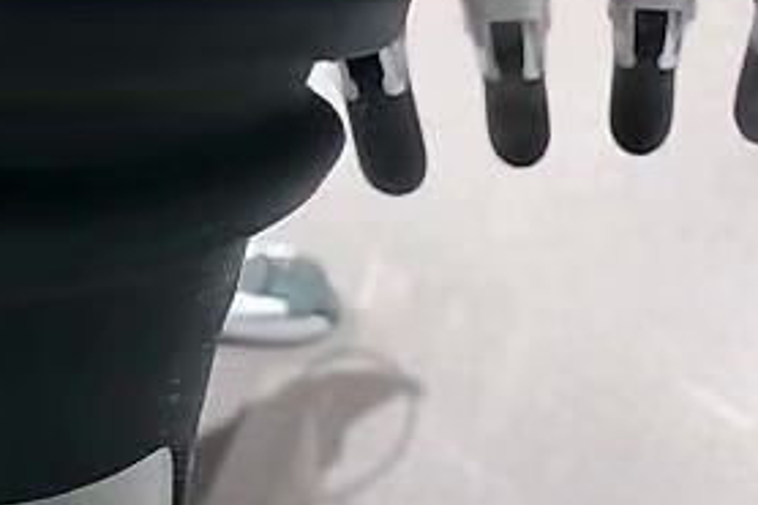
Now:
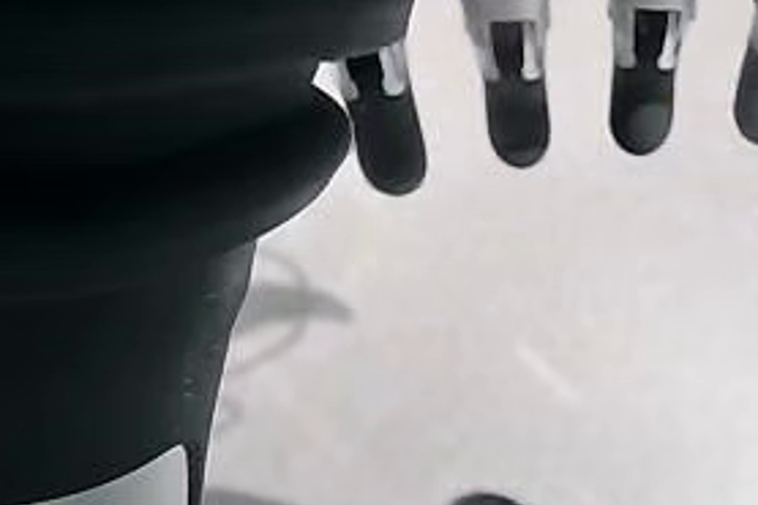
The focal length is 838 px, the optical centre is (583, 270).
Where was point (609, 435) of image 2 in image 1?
out of view
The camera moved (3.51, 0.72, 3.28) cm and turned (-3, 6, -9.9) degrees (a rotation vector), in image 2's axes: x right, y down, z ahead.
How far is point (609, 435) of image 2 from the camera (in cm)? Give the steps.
Same point in image 1: out of view, so can't triangulate
Estimated depth ≈ 51.6 cm
